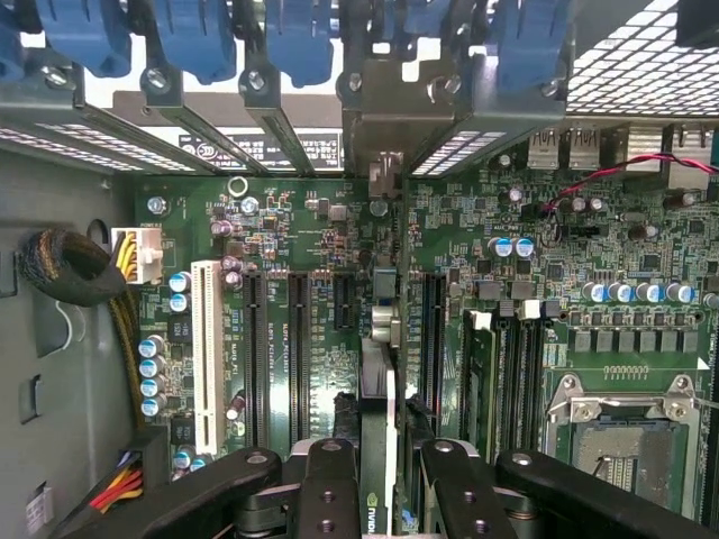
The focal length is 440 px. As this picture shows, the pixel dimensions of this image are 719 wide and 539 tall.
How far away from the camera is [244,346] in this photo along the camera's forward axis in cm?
20.3

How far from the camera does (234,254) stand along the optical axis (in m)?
0.200

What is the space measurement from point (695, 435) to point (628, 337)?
6.4 cm

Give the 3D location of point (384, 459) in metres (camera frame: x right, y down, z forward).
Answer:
(0.008, 0.055, 0.131)

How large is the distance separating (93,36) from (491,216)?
6.55 inches

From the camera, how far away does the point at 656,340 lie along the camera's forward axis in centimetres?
20.8

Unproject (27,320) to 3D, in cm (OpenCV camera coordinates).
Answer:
(-10.9, 1.5, 14.3)

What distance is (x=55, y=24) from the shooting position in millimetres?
76

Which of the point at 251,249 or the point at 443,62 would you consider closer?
the point at 443,62

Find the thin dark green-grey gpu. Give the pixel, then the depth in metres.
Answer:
(381,417), 0.131 metres

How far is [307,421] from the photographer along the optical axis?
20.8 cm

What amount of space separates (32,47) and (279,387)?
15.7cm

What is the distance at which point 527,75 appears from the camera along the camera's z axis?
8.5cm

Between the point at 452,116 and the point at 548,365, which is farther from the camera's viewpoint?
the point at 548,365

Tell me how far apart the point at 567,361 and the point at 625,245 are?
0.199 ft

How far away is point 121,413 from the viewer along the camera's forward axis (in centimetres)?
19.8

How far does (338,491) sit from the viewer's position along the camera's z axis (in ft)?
0.282

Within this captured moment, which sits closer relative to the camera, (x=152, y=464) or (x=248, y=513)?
(x=248, y=513)
